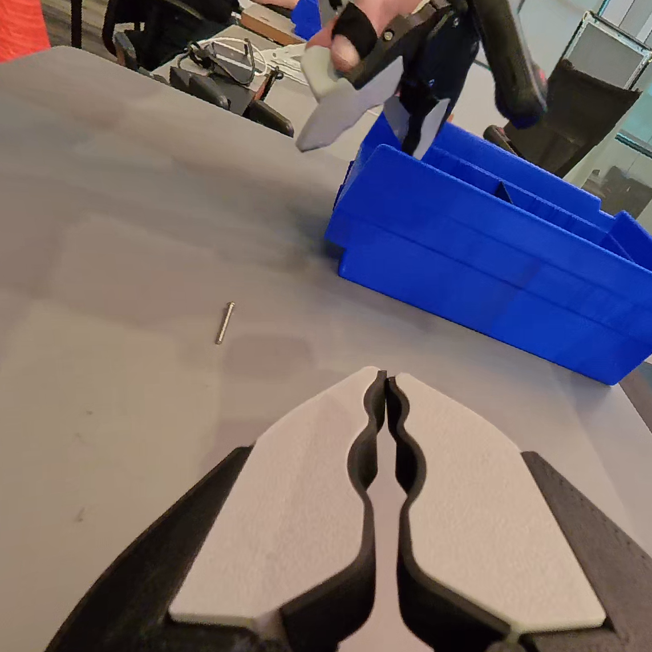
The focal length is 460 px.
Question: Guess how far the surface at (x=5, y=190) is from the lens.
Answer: The depth is 318 mm.

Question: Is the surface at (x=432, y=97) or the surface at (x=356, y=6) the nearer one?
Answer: The surface at (x=356, y=6) is nearer.

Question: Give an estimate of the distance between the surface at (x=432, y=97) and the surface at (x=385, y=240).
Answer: Just about 149 mm.

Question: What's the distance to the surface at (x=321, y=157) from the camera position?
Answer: About 599 mm.

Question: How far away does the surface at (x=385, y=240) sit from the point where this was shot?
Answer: I'd estimate 341 mm.

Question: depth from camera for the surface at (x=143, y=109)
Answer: Depth: 511 mm.

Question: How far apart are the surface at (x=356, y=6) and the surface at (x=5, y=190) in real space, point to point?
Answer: Approximately 254 mm.

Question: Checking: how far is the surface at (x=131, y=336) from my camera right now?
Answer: The surface at (x=131, y=336) sits about 249 mm away.

